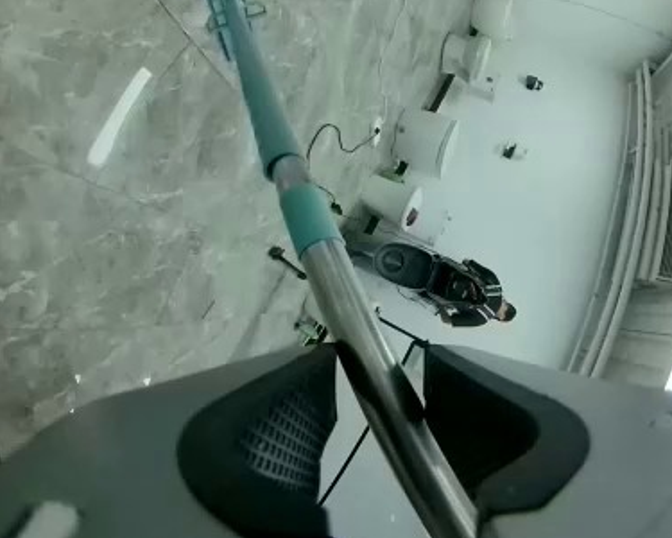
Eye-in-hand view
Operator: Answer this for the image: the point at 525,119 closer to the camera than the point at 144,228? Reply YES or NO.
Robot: NO
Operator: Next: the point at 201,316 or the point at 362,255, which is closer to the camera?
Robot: point at 201,316
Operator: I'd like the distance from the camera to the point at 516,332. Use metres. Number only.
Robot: 2.35
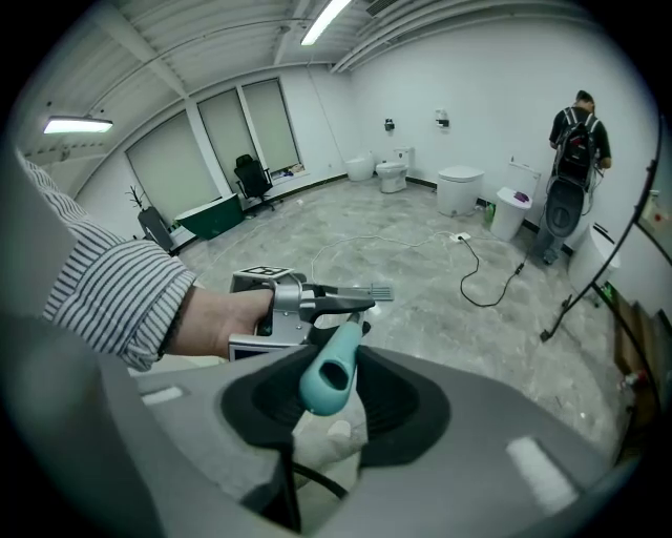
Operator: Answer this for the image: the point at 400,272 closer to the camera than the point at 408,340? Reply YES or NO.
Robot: NO
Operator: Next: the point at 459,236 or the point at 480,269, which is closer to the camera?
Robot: point at 480,269
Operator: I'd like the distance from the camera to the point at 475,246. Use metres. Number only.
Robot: 1.16
